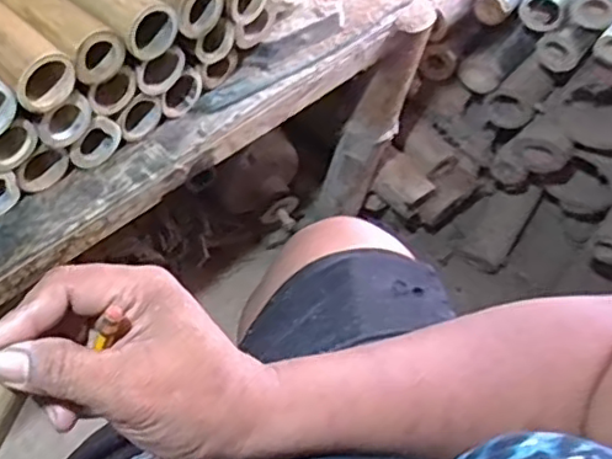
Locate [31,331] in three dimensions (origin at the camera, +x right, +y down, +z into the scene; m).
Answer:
(-0.116, 0.043, 0.273)

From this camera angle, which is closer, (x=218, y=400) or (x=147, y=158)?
(x=218, y=400)

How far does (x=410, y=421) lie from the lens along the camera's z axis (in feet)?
1.134

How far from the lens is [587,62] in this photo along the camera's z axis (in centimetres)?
106.1

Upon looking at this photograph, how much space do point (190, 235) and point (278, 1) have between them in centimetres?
44.7

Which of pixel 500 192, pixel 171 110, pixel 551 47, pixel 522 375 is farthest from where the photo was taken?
pixel 500 192

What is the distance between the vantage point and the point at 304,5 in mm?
809

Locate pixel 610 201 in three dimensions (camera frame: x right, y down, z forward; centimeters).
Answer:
(48.7, -4.7, 127.4)

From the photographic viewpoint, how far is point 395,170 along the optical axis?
46.68 inches

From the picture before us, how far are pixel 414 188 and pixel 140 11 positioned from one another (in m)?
0.679

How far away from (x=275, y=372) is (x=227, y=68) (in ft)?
1.624

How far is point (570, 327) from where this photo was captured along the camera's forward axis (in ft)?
1.280

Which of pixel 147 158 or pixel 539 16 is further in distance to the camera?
pixel 539 16

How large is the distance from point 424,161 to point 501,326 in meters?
0.833

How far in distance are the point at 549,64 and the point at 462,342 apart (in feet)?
2.687

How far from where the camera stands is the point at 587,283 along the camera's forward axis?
1.375 metres

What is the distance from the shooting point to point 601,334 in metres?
0.389

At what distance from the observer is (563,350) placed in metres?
0.383

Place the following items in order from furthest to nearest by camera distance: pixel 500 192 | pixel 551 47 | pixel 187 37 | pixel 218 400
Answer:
pixel 500 192, pixel 551 47, pixel 187 37, pixel 218 400

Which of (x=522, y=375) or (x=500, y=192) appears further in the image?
(x=500, y=192)

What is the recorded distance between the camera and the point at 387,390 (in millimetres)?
345

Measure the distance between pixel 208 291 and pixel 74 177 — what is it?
50.4 centimetres

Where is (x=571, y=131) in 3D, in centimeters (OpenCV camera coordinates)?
(38.4, -14.8, 114.1)
